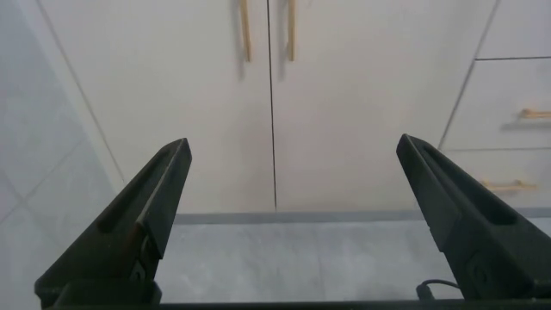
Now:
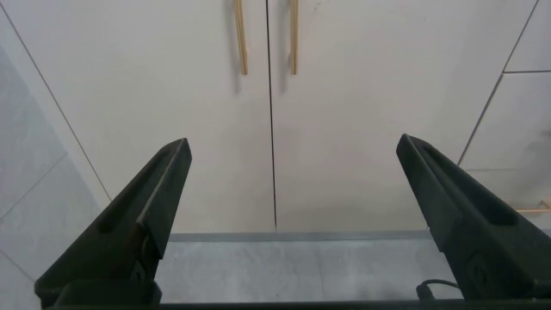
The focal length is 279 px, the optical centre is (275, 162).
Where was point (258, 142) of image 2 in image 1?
[260, 125]
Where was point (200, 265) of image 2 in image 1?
[205, 246]
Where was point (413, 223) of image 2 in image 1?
[403, 203]
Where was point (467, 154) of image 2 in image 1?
[448, 136]
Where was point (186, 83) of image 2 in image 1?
[196, 72]
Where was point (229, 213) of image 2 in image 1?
[233, 195]
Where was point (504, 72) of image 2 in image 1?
[476, 60]
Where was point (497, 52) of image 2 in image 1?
[468, 41]
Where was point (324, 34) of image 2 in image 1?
[317, 26]
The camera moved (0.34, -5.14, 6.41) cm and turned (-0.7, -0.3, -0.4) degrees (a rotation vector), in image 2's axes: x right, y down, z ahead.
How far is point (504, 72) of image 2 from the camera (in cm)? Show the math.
Same point in image 1: (476, 60)
Lens distortion: too large to triangulate
Depth: about 49.3 cm
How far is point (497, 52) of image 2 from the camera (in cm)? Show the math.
Same point in image 1: (468, 41)
Lens distortion: too large to triangulate
Depth: about 46.6 cm
